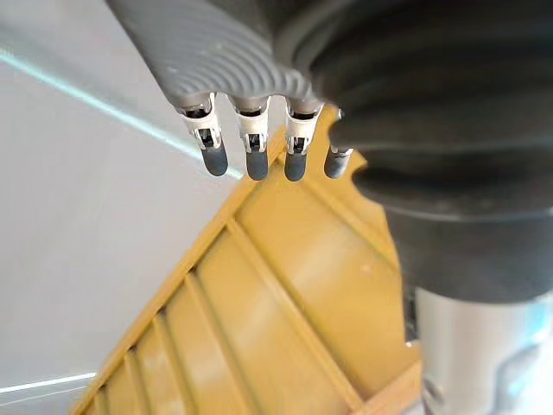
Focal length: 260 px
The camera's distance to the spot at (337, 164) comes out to 6.7 inches.
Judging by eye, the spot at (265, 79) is 3.1 inches from the camera.
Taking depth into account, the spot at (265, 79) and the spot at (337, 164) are 4.0 inches apart.
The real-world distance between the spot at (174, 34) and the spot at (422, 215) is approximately 2.9 inches.
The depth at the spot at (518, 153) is 1.7 inches.
